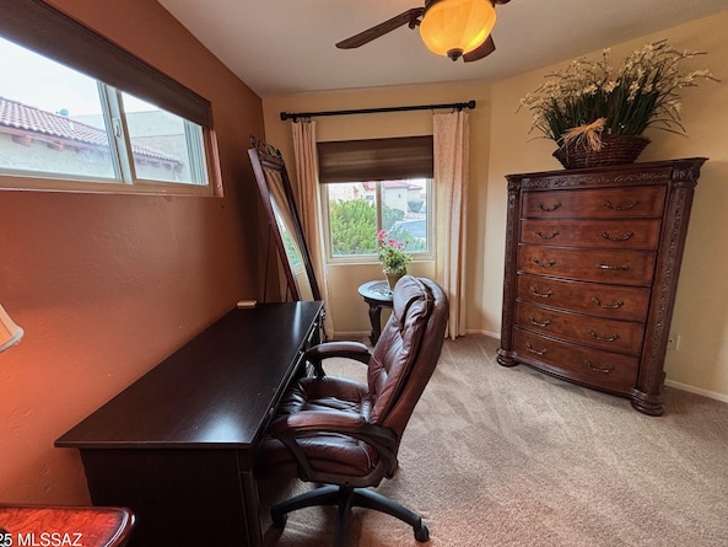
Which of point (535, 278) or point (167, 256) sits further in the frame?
point (535, 278)

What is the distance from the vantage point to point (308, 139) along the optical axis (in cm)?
292

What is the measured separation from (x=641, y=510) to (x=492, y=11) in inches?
83.7

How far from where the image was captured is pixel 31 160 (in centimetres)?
104

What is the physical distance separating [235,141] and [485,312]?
2750mm

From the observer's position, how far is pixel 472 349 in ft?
9.99

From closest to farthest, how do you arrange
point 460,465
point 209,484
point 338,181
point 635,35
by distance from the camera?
point 209,484
point 460,465
point 635,35
point 338,181

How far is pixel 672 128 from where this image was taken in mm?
2196

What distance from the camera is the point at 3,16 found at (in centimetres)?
91

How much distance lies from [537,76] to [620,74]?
684mm

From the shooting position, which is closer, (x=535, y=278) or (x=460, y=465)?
(x=460, y=465)

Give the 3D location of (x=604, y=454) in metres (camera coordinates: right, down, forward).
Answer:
(1.29, 0.97, 1.81)

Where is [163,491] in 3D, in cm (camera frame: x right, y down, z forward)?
(-63, 68, 101)

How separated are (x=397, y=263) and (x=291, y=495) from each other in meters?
1.76

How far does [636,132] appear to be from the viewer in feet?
6.65

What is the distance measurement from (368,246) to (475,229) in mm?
1051

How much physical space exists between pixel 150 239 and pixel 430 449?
1.83 metres

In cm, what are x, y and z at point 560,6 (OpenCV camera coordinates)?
(106, -144, 178)

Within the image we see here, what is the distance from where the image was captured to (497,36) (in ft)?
6.91

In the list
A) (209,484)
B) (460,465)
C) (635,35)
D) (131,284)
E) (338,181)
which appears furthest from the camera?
(338,181)

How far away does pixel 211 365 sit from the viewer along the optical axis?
4.64 ft

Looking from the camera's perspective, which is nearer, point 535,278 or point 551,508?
point 551,508

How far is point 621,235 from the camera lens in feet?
6.68
